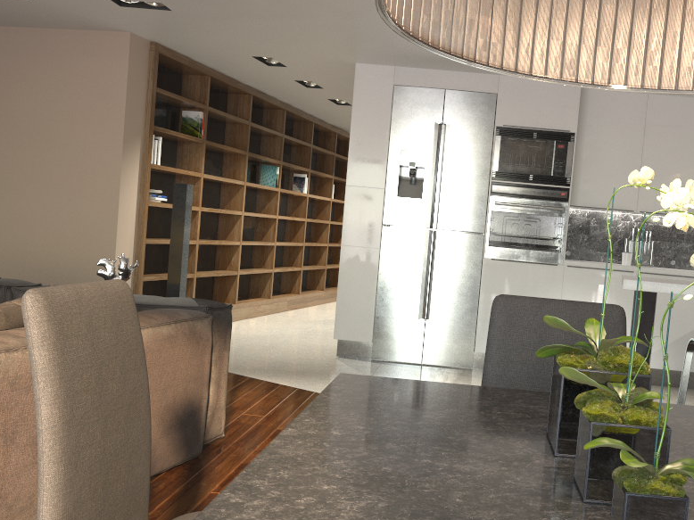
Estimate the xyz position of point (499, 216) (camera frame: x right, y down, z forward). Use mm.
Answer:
(1284, -371, 6541)

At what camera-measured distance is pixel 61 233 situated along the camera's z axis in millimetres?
6755

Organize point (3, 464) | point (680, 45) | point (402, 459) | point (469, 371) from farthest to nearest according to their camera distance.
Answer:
point (469, 371)
point (3, 464)
point (402, 459)
point (680, 45)

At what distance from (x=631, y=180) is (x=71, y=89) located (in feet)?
20.1

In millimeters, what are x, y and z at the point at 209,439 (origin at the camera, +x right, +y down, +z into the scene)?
(-649, 856, 3851)

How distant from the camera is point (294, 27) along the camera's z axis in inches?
225

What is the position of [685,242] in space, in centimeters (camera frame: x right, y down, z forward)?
(308, -17, 683)

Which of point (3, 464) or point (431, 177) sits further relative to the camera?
point (431, 177)

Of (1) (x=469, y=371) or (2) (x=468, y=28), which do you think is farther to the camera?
(1) (x=469, y=371)

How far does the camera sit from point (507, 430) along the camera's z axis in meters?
1.44

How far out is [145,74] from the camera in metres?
6.78

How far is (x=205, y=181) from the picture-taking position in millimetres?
8371

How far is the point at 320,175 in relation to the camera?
424 inches

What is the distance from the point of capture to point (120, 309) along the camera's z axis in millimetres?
1621

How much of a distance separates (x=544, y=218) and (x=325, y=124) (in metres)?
4.86

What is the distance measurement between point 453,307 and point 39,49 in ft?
13.0

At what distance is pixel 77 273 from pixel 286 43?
252 centimetres

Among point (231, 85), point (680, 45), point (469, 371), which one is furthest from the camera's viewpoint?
point (231, 85)

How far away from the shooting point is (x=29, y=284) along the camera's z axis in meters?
4.28

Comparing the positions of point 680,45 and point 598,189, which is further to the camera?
point 598,189

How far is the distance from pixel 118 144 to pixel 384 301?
2.48 meters

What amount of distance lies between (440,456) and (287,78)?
271 inches

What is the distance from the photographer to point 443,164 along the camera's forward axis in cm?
659
